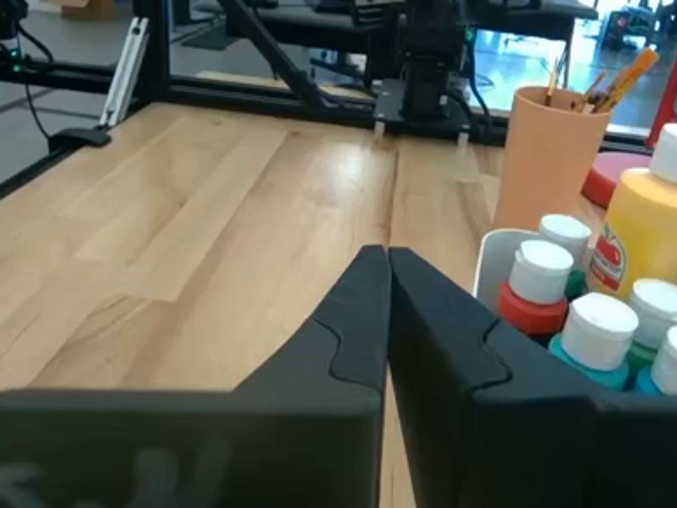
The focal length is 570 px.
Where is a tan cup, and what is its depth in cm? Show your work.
Location: (556, 136)
Edges: (505, 155), (588, 167)
Size in the image = √((588 − 505)² + (167 − 155)²) = 84 px
Physical size ≈ 6.4 cm
Depth = focal length × physical size / size in the image = 570 × 6.4 / 84 = 43.4 cm
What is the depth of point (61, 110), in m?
0.743
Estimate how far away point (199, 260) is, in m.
0.428
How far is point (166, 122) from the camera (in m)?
0.688
